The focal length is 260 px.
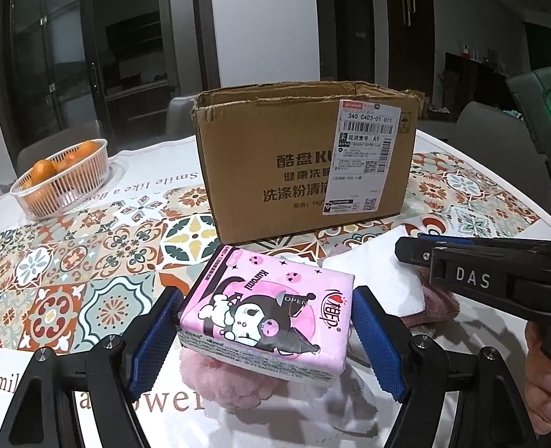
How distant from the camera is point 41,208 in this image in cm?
33.9

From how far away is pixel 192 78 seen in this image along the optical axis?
131.3 centimetres

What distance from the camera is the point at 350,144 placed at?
9.39 inches

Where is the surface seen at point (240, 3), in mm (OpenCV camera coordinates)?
(-171, -1153, 1003)

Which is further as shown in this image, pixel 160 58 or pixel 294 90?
pixel 160 58

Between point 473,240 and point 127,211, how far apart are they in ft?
1.387

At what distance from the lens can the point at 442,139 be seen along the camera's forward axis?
2.186 meters

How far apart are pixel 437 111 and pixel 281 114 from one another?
2689 mm

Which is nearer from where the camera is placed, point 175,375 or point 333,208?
point 175,375

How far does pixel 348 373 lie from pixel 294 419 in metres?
0.051

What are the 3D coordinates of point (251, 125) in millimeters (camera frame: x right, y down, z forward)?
(-20, -83, 208)

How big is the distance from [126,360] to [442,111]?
2957 millimetres

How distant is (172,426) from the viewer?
13.0cm

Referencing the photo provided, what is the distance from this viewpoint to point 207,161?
0.720ft

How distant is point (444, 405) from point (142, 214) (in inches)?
16.25

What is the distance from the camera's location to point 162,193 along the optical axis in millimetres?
395

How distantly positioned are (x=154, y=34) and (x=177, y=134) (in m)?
3.023

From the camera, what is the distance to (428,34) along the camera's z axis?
1.851m

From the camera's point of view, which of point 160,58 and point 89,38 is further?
point 160,58

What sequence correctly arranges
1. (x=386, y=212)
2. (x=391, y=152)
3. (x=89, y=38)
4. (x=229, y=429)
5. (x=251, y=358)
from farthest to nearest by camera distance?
(x=89, y=38), (x=386, y=212), (x=391, y=152), (x=229, y=429), (x=251, y=358)

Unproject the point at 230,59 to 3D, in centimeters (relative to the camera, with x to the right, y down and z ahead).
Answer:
(-23.1, -87.5, 118.2)

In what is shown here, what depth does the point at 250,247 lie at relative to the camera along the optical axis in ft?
0.918

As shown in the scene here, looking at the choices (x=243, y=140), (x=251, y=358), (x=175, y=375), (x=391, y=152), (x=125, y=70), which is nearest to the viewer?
(x=251, y=358)
